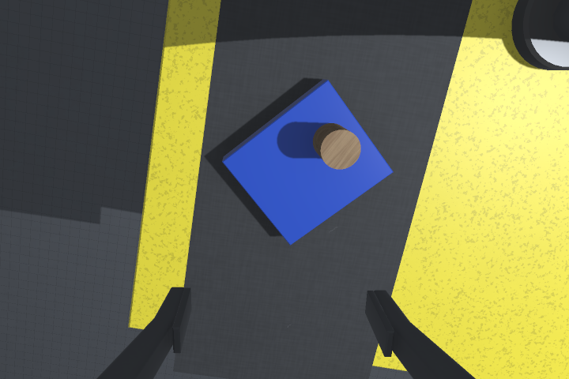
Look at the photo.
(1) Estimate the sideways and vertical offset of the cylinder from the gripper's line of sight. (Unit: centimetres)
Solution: Right: 5.8 centimetres and up: 1.8 centimetres.
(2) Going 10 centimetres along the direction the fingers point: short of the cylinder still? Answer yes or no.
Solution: Yes.
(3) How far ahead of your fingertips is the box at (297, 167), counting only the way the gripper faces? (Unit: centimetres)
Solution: ~25.0 centimetres.
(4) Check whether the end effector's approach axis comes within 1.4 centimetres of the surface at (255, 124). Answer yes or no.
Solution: No.
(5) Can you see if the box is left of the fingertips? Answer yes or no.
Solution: No.
